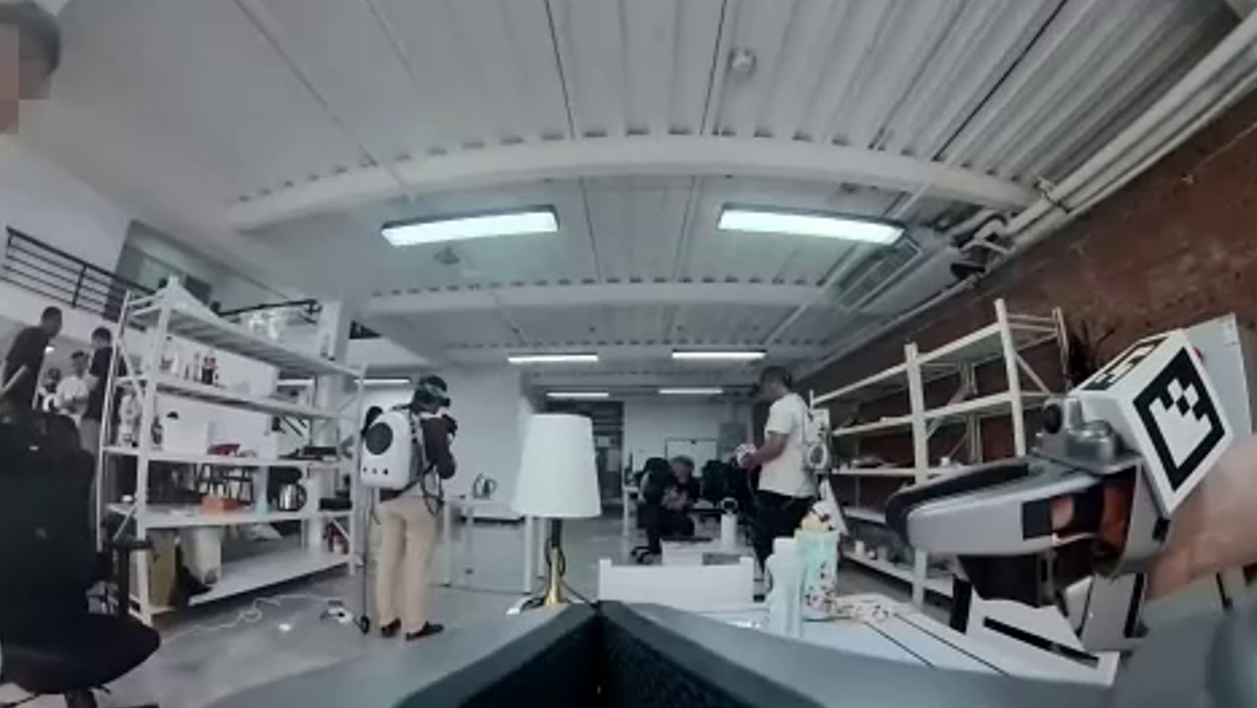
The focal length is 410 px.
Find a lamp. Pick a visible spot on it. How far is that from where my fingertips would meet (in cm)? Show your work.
Where the fingertips would meet: at (619, 593), depth: about 11.0 cm
Lamp: at (561, 467), depth: about 67.0 cm
Forward = object depth - fingertip depth = 67.0 - 11.0 = 56.0 cm
Right of the fingertips: about -5.9 cm
Down from the fingertips: about 4.8 cm
Distance = sqrt(forward^2 + right^2 + down^2) = sqrt(56.0^2 + (-5.9)^2 + 4.8^2) = 56.5 cm
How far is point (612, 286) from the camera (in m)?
4.042
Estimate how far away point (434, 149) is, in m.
2.133
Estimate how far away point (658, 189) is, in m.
2.569
